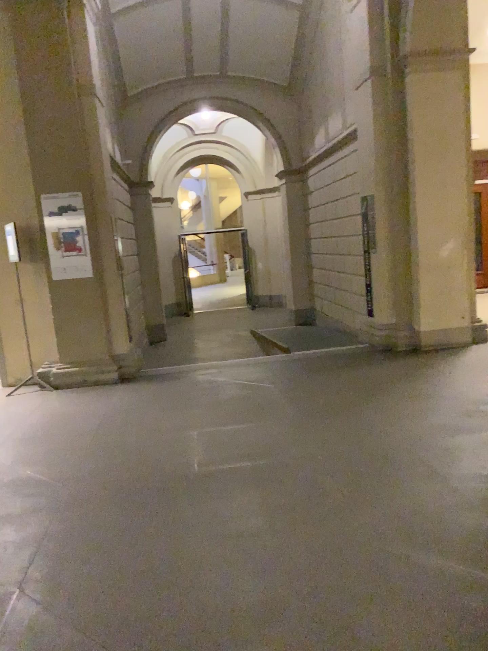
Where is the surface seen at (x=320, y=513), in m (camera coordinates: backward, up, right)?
(-2.76, -1.00, 0.40)

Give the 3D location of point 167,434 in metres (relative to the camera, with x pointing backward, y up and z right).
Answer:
(-4.10, -0.88, -0.57)

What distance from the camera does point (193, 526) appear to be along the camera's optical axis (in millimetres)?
2752

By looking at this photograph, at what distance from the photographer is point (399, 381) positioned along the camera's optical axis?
16.3 feet

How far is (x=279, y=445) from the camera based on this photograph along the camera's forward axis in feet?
12.2

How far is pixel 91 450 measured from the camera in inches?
154

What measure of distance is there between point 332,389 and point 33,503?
273 cm

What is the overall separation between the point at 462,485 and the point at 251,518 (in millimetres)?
1154

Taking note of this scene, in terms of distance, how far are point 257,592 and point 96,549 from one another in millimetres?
867

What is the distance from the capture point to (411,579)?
2189 mm

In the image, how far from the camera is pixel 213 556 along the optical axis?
2475mm

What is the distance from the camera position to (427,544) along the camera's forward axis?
2.42 metres

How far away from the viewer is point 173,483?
10.7 ft

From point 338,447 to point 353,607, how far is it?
5.12ft

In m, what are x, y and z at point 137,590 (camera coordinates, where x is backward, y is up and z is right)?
(-2.29, -1.15, -0.45)

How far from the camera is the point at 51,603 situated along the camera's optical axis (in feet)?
7.38
